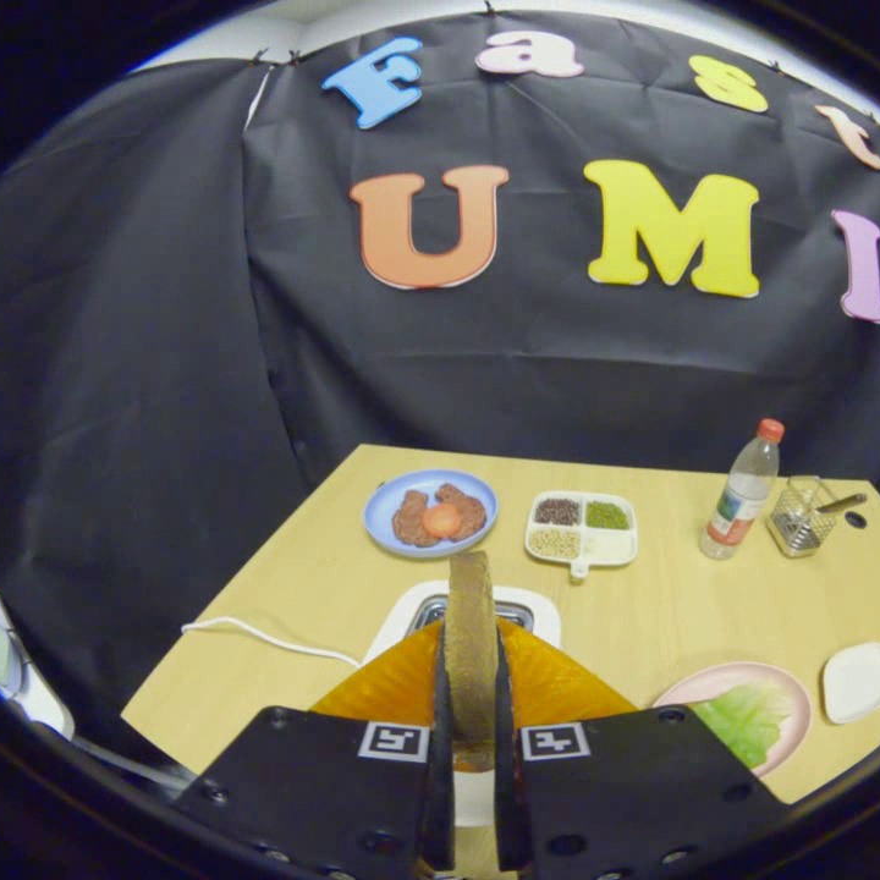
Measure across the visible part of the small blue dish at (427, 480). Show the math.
Physical size: about 20.7 cm
Edge pixels: (363, 513), (496, 513)
Apparent size = 496 - 363 = 133 px
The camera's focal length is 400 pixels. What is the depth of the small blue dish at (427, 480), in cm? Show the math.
Distance from the camera = focal length * physical size / apparent size = 400 * 20.7 / 133 = 62.3 cm
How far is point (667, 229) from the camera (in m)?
0.587
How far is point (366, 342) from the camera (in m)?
0.776
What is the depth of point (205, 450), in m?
0.673
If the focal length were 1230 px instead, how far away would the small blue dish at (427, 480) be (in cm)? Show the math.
Distance from the camera = focal length * physical size / apparent size = 1230 * 20.7 / 133 = 191.4 cm
